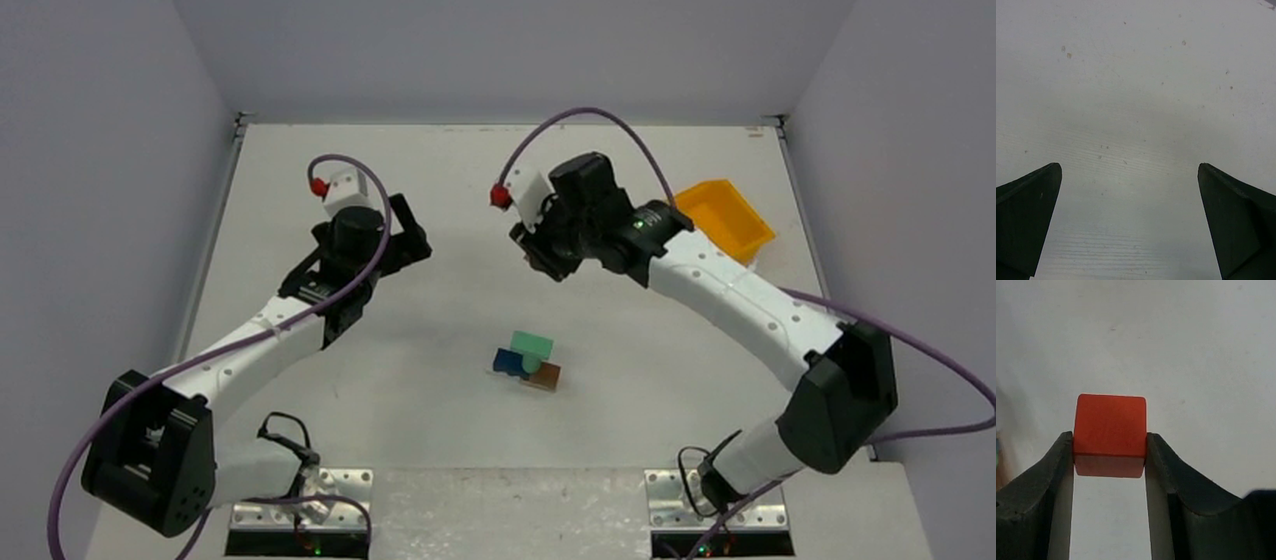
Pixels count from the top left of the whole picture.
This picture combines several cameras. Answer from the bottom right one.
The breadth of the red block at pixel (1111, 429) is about 3 cm.
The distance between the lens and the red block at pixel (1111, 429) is 14 cm.
